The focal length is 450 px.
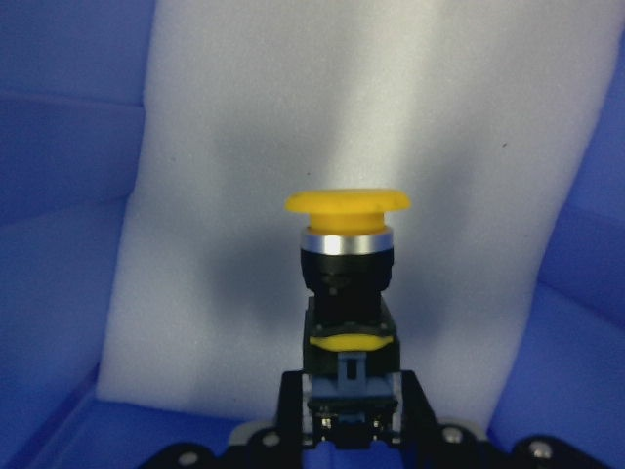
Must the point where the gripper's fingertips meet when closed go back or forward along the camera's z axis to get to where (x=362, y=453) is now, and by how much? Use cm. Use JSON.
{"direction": "forward", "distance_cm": 3.5}

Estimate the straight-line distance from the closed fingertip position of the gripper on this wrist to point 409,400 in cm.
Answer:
3.1

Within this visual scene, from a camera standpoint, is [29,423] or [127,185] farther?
[127,185]

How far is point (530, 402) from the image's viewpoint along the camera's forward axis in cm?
18.3

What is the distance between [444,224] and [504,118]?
0.153 feet

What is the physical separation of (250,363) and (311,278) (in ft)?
0.26

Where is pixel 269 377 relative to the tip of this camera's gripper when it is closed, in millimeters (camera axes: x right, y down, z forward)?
(-31, 4, 37)

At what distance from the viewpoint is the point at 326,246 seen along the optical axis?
0.420 feet

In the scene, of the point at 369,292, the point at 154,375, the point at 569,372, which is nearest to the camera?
the point at 369,292

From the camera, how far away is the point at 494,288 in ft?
0.63

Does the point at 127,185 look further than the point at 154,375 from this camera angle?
No

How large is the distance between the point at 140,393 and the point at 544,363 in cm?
16.7

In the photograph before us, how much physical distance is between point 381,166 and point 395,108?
22 mm

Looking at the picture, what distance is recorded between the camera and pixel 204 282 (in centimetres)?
18.6

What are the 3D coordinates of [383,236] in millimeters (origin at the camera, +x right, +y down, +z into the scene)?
(20, 1, 130)

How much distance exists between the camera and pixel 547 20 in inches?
6.64

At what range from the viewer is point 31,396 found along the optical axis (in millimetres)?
138

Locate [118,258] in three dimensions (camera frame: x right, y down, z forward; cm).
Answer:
(-7.8, 1.0, 18.2)

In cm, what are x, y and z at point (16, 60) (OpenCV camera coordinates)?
(-6.4, -3.7, 9.7)

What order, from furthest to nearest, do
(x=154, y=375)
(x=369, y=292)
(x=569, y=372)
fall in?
(x=154, y=375) → (x=569, y=372) → (x=369, y=292)

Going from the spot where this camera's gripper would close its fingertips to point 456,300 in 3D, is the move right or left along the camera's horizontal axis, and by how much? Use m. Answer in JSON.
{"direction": "right", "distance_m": 0.048}

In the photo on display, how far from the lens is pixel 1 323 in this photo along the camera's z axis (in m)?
0.11

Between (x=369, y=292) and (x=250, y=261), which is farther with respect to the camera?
(x=250, y=261)

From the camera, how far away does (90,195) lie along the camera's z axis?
5.57 inches

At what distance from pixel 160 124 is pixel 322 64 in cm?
6.5

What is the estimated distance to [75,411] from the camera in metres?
0.17

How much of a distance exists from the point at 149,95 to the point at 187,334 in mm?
97
